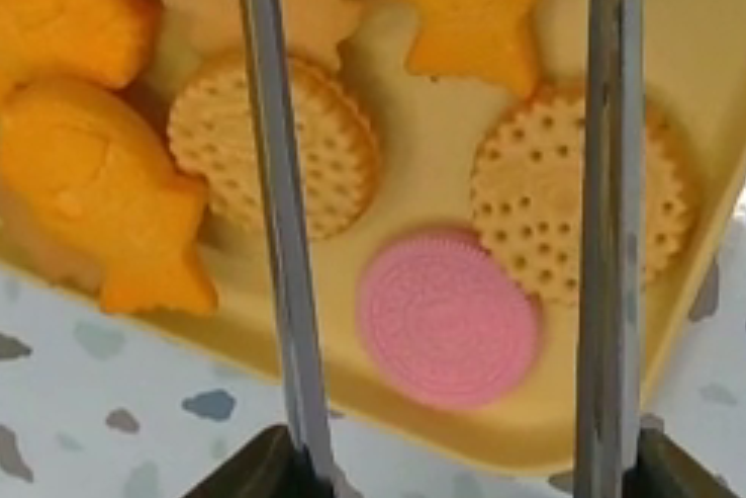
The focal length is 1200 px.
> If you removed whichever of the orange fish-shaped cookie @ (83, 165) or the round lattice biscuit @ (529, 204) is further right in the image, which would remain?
the orange fish-shaped cookie
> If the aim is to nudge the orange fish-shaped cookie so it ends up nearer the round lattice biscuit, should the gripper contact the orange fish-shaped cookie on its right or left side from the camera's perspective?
left
